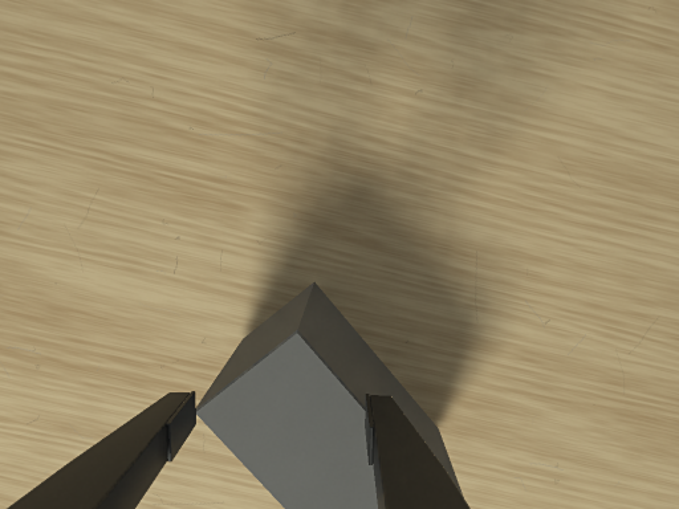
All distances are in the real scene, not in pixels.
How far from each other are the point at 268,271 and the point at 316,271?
0.03m

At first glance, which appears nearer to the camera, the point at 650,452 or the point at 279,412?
the point at 279,412

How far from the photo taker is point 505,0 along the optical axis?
0.20m

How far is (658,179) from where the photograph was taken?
21.7cm

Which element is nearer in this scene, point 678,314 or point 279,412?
point 279,412

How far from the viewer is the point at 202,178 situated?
0.22m

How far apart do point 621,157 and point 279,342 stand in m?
0.20

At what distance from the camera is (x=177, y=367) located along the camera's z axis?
242 millimetres

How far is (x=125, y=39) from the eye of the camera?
211 millimetres

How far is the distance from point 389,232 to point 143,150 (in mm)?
139

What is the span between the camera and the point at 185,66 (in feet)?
0.70

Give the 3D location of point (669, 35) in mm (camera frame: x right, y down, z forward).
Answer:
(164, -109, 205)

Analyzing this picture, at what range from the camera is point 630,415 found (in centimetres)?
24.0

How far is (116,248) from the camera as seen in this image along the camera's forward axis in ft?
0.76

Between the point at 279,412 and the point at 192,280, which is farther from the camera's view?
the point at 192,280

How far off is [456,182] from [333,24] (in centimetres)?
10.2

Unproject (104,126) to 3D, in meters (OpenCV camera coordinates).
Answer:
(-0.125, -0.068, 0.219)
